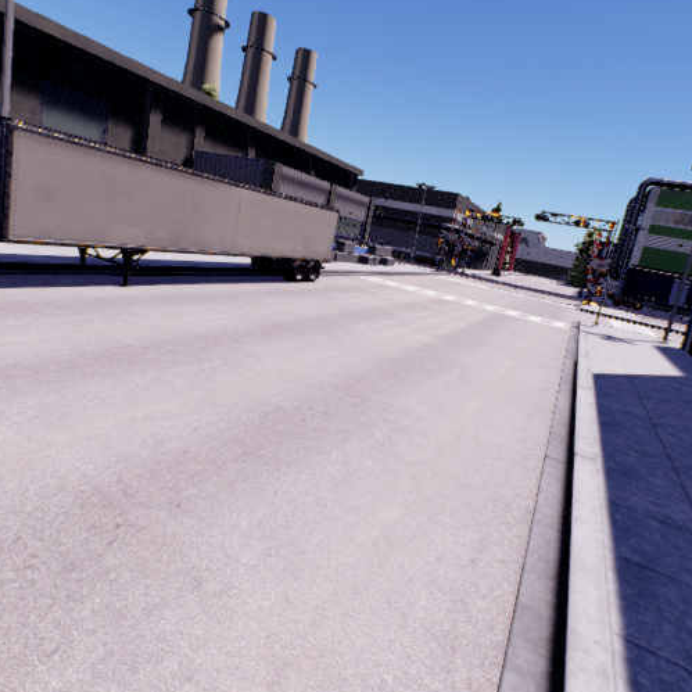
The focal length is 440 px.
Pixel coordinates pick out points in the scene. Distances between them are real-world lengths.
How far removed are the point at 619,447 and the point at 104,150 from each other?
46.6ft

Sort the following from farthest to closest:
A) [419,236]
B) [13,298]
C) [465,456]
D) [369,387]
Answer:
[419,236], [13,298], [369,387], [465,456]

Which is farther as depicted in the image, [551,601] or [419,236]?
[419,236]

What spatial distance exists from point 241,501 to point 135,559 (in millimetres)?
1206

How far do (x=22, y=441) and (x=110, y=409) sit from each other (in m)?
1.18

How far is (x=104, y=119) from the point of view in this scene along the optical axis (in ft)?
93.8

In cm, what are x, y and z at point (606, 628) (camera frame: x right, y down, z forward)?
(219, 235, 377)

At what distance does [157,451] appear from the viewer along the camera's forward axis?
5.73m

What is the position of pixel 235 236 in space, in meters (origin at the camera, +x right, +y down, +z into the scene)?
(-4.30, -4.34, 17.40)

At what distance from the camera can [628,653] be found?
3.59 metres

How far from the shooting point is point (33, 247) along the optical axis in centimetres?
1659

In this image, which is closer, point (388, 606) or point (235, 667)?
point (235, 667)

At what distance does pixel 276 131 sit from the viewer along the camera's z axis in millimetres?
40606

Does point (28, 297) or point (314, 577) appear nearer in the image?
point (314, 577)

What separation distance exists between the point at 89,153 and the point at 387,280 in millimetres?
22861

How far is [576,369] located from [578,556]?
10930mm

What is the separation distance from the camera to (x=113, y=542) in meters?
4.22

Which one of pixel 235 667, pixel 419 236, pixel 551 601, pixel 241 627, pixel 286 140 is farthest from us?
pixel 419 236

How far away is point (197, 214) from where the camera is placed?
611 inches

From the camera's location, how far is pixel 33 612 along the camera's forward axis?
3.49m

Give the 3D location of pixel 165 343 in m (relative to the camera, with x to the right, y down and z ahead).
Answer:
(-3.81, -0.10, 9.75)

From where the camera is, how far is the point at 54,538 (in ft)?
13.7

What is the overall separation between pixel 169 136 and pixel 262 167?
7414 mm
